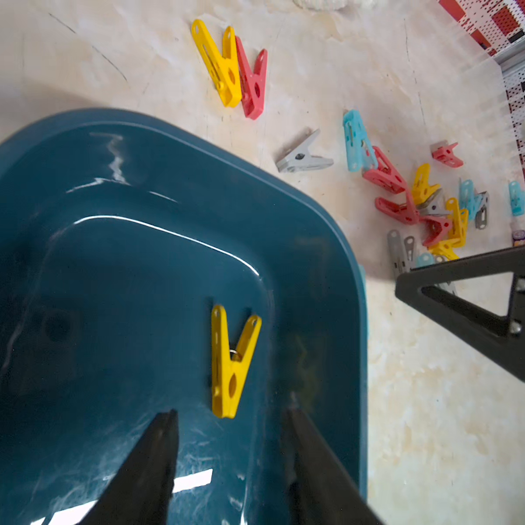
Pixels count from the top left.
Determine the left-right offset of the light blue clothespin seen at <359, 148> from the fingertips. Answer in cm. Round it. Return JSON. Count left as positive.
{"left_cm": -12}
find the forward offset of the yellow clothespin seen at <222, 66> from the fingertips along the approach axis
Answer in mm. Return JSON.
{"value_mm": 171}
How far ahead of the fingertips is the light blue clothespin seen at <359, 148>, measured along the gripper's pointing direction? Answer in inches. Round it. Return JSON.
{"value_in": 9}
